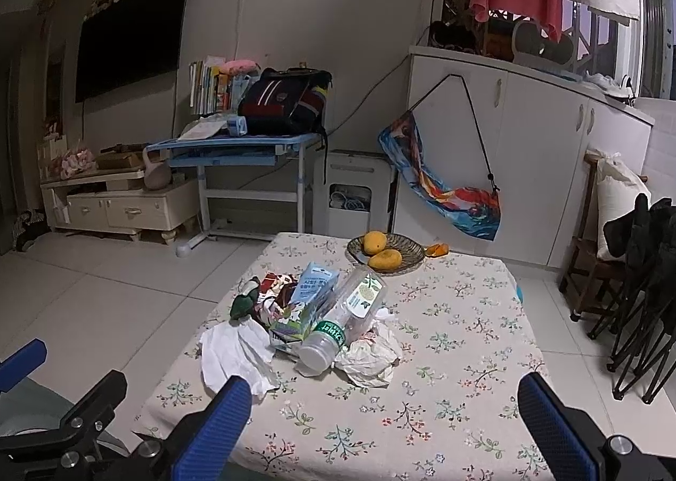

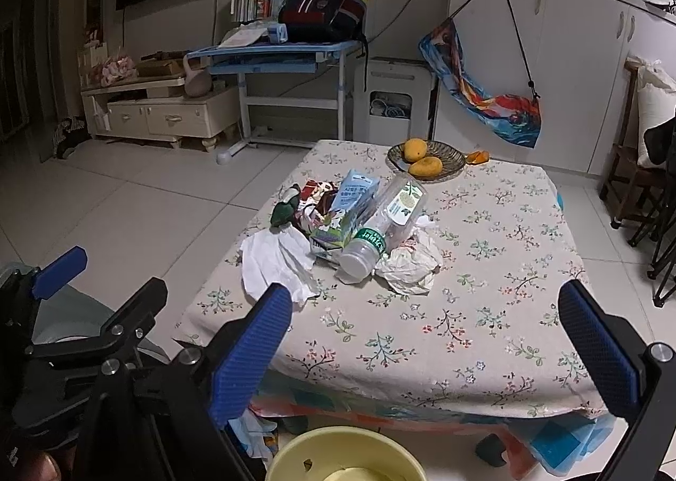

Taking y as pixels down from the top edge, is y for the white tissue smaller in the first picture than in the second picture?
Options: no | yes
no
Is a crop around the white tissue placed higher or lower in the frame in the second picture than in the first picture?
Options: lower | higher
higher
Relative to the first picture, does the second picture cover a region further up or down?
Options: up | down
down
